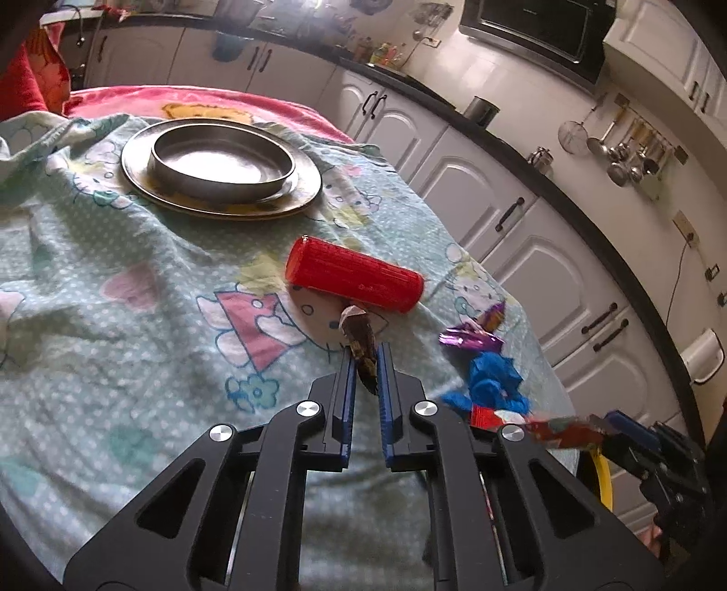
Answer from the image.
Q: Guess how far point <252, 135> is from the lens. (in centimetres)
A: Roughly 25.2 cm from the viewpoint.
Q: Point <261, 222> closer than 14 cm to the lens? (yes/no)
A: no
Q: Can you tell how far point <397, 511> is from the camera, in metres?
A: Close to 0.107 m.
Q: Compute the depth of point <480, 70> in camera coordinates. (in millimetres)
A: Around 1109 mm.
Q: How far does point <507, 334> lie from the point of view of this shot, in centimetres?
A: Estimated at 27.8 cm.
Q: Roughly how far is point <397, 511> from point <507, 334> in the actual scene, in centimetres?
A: About 23.1 cm.
